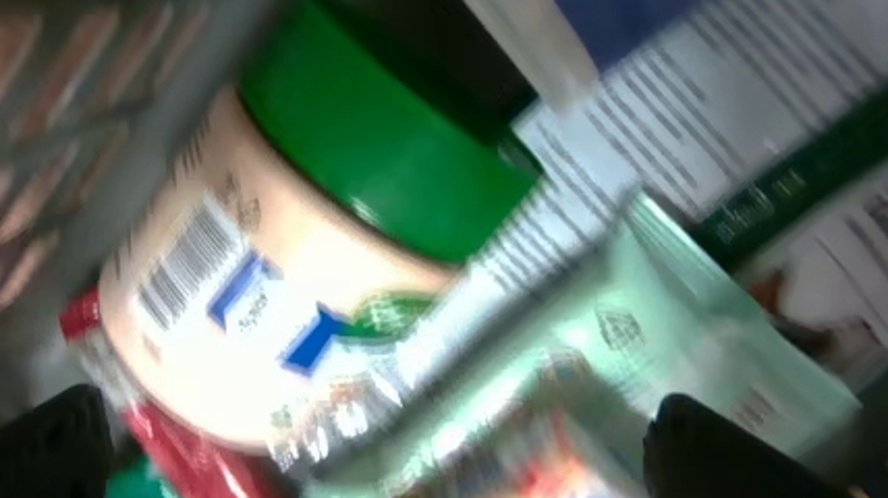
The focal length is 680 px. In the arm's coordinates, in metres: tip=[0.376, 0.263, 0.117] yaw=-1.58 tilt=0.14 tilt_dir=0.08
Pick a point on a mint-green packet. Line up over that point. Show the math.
Mint-green packet: pixel (648, 330)
Spot straight below the gripper: (368, 319)
Offset right in the picture ≈ 0.070 m
Offset up in the picture ≈ -0.024 m
Picture right, in the arm's axes = (cos(yaw), sin(yaw)) = (cos(-1.58), sin(-1.58)) = (-0.009, -1.000)
Picture up, in the arm's axes = (-sin(yaw), cos(yaw)) = (1.000, -0.009)
Move = offset right * picture right + offset up * picture up = 0.070 * (-0.009, -1.000) + (-0.024) * (1.000, -0.009) = (-0.025, -0.070) m
Goal = tip + move = (0.376, 0.263) + (-0.025, -0.070) = (0.351, 0.193) m
Length of the move = sqrt((-0.025)^2 + (-0.070)^2) = 0.074 m
Lined up before the move (within 0.02 m)? 0.074 >= 0.02, so no
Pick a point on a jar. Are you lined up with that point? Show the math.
Jar: pixel (345, 187)
Spot straight below the gripper: (368, 319)
Offset right in the picture ≈ -0.004 m
Offset up in the picture ≈ 0.027 m
Picture right, in the arm's axes = (cos(yaw), sin(yaw)) = (cos(-1.58), sin(-1.58)) = (-0.009, -1.000)
Picture up, in the arm's axes = (-sin(yaw), cos(yaw)) = (1.000, -0.009)
Move = offset right * picture right + offset up * picture up = -0.004 * (-0.009, -1.000) + 0.027 * (1.000, -0.009) = (0.027, 0.004) m
Goal = tip + move = (0.376, 0.263) + (0.027, 0.004) = (0.403, 0.267) m
Length of the move = sqrt(0.027^2 + 0.004^2) = 0.027 m
Lined up (within 0.02 m)? 0.027 >= 0.02, so no
